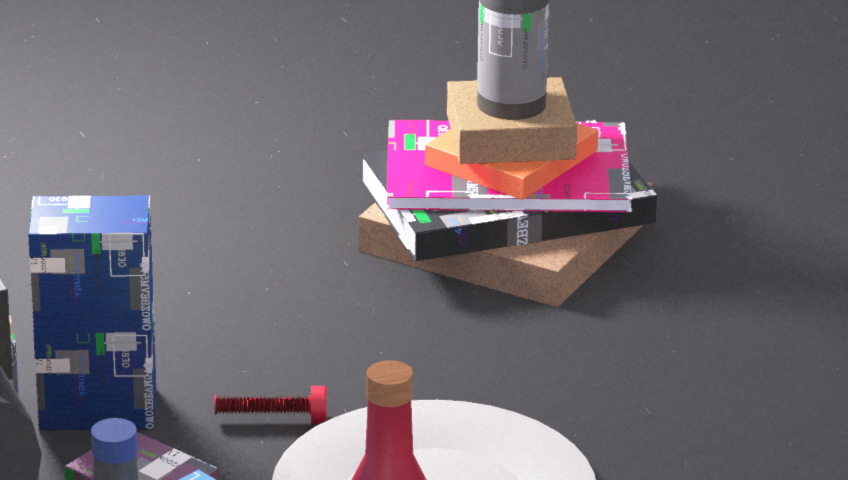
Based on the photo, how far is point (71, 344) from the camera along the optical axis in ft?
8.976

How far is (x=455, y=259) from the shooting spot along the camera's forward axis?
298.0 centimetres

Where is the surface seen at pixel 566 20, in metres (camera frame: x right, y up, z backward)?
(0.139, 0.215, -3.435)

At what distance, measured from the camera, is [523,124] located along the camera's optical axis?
2.960 metres

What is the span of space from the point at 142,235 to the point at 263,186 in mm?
449

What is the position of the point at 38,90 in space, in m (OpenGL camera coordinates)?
(-0.361, 0.140, -3.293)

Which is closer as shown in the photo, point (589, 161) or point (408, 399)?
point (408, 399)

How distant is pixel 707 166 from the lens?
317.2cm

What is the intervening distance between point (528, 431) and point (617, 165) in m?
0.346

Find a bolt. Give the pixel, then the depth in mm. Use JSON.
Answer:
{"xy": [278, 405], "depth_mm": 2775}

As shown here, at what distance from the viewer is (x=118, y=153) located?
318.4cm

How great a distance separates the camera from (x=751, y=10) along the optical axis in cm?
345.9

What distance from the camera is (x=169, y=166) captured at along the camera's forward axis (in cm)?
316.3

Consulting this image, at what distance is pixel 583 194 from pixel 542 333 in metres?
0.133

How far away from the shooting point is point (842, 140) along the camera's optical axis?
3.219 metres

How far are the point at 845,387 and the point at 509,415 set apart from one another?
28.3cm

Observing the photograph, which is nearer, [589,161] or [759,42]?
[589,161]
